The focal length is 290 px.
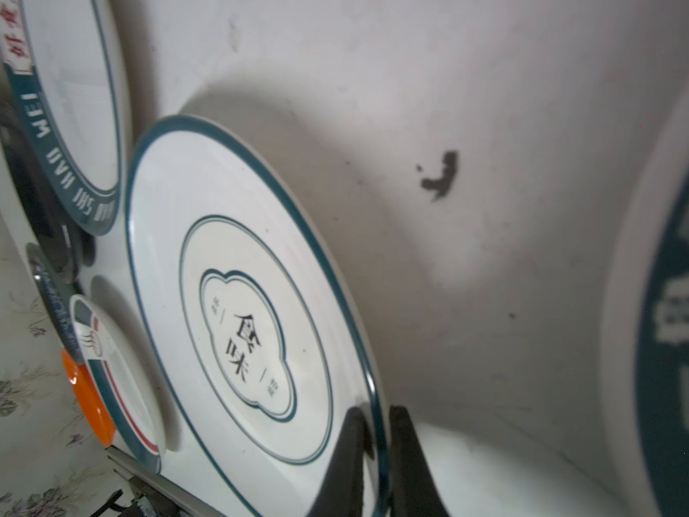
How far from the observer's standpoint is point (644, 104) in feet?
0.15

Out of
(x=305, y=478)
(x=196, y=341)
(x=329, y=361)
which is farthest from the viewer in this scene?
(x=196, y=341)

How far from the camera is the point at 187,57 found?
121mm

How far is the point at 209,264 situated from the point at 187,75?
0.246 feet

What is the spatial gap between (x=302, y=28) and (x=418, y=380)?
0.11m

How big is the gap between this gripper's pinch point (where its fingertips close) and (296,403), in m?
0.05

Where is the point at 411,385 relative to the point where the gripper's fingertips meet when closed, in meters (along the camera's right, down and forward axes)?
(0.014, -0.009, 0.004)

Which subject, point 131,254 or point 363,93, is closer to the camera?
point 363,93

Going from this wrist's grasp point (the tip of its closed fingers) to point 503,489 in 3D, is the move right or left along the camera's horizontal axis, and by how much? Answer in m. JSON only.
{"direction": "right", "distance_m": 0.041}

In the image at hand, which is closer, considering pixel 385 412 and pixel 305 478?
pixel 385 412

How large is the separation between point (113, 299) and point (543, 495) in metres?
0.35

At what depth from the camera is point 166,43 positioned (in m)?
0.13

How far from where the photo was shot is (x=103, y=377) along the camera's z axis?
36.9 centimetres

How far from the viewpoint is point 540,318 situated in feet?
0.22

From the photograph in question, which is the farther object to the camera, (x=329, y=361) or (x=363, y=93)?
(x=329, y=361)

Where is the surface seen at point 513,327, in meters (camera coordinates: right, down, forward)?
(0.044, 0.017, 0.071)

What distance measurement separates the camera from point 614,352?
5.8cm

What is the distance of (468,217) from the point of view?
0.07 meters

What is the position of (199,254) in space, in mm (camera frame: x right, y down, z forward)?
(-68, -2, 146)

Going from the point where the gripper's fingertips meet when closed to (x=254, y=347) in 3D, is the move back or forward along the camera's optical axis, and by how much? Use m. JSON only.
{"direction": "forward", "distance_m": 0.047}

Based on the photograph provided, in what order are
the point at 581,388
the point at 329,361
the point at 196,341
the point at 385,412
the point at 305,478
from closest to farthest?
the point at 581,388 → the point at 385,412 → the point at 329,361 → the point at 305,478 → the point at 196,341

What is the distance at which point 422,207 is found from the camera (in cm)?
7.7

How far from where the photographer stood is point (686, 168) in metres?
0.04

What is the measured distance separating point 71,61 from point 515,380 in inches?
10.52

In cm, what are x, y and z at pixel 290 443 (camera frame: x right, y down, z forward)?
(-2.5, 8.4, 14.5)

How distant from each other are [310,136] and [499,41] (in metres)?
0.06

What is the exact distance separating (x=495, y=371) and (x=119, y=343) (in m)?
0.29
